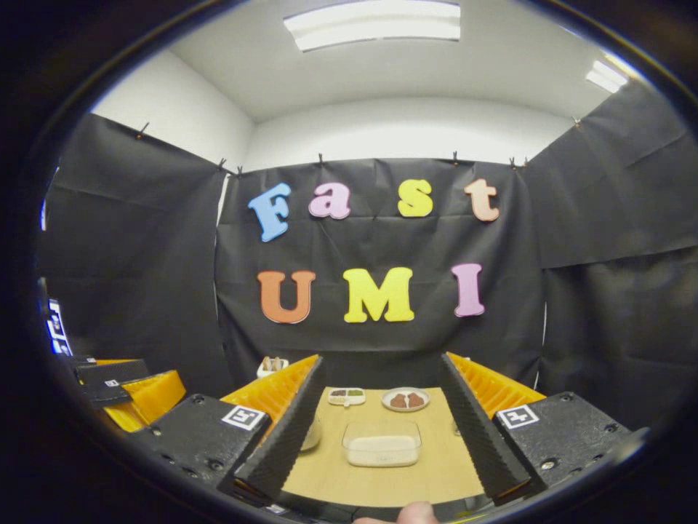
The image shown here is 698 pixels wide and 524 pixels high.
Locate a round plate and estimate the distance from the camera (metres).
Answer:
(406, 399), 0.783 metres

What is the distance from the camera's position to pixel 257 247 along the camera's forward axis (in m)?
1.238

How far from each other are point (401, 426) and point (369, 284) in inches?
30.58

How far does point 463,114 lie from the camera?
5.173ft

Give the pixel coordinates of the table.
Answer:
(379, 484)

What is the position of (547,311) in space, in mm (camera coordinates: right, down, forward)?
(1078, 307, 906)

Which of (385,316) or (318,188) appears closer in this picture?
(385,316)

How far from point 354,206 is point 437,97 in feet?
6.072

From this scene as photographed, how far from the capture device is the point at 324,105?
188.2 centimetres

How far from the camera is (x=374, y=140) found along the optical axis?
1.646m

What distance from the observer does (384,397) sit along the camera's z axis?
2.713 ft

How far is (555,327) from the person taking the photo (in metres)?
0.805

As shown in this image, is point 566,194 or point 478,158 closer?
point 566,194

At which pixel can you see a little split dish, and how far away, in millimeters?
[347, 396], 861 millimeters

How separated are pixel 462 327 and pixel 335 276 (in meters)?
0.722

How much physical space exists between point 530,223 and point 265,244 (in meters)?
1.555

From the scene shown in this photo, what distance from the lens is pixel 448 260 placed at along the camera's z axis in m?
1.131

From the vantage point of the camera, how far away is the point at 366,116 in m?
1.736

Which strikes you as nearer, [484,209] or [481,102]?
[484,209]

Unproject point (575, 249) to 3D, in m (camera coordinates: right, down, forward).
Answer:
(1.072, -0.077, 0.711)
